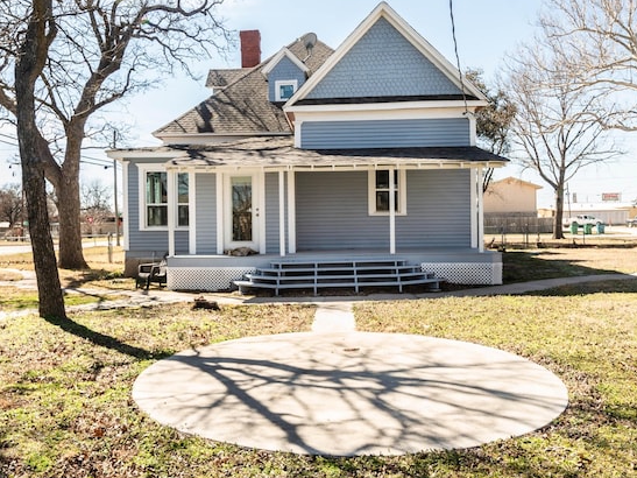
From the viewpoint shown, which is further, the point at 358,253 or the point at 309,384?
the point at 358,253

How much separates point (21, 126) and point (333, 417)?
25.7 ft

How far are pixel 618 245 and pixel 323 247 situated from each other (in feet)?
70.6

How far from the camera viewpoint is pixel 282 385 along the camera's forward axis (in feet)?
17.7

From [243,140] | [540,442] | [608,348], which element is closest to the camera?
[540,442]

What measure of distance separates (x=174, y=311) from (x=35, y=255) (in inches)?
105

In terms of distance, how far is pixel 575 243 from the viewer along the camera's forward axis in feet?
104

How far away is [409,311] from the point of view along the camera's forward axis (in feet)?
32.4

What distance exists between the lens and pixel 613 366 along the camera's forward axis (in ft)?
20.0

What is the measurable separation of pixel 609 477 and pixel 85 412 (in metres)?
4.20

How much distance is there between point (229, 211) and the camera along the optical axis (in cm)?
1461

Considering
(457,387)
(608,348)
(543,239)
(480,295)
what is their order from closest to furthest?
(457,387) < (608,348) < (480,295) < (543,239)

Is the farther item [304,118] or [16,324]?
[304,118]

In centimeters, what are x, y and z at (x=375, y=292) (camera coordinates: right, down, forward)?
(137, 127, 1260)

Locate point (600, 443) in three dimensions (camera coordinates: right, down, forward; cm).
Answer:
(210, 153, 399)

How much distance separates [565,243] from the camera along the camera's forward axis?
31.9 m

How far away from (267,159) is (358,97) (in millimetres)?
3776

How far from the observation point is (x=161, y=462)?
368 centimetres

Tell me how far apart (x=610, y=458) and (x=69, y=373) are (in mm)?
5431

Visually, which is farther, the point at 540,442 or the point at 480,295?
the point at 480,295

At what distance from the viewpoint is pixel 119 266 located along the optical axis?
20.8m

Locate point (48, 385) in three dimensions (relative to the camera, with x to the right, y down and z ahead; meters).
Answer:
(-2.92, 1.58, 5.52)

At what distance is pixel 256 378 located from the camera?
5.67 m
